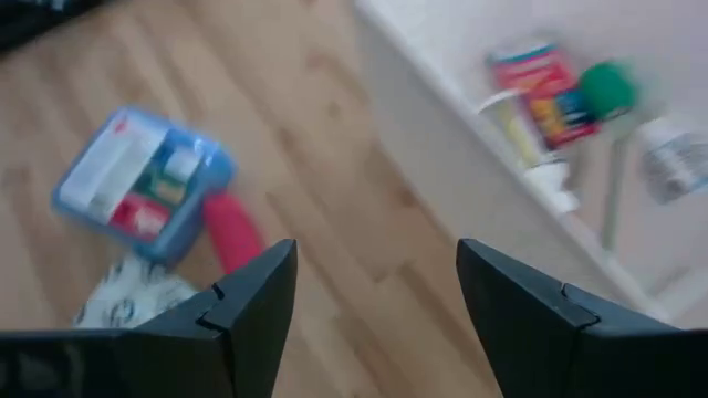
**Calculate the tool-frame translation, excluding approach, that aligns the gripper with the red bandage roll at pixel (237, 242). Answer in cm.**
left by 13.1, then down by 11.6

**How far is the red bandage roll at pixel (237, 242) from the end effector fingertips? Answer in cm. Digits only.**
29.3

